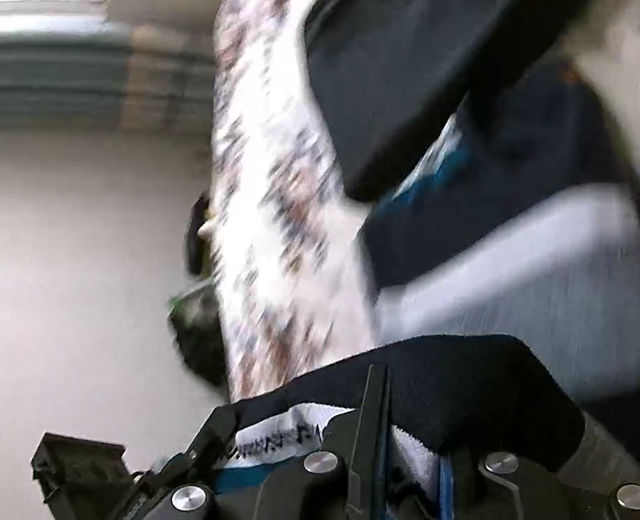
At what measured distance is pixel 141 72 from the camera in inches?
64.09

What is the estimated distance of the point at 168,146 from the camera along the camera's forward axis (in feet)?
6.92

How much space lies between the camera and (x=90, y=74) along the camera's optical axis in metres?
1.55

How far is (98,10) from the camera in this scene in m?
1.36

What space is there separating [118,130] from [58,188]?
0.42 m

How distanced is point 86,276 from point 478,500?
2.15 m

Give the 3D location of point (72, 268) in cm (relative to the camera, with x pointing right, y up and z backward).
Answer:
(-121.9, -3.7, -182.7)

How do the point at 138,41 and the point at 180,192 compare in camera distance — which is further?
the point at 180,192

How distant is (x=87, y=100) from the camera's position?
168.3cm

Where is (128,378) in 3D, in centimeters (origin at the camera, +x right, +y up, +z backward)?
(-96.8, -56.5, -190.7)

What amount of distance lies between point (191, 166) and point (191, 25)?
0.78m

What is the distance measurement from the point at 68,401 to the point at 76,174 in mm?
1068

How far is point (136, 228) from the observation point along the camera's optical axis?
2.00 m

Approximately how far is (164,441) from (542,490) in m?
2.20

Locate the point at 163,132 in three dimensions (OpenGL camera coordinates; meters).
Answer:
(-0.834, 0.642, -2.043)

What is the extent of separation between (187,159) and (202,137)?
0.462ft

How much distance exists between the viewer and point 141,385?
192.8 cm

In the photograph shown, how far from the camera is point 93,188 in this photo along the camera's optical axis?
1.91 m

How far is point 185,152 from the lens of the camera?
7.069 feet
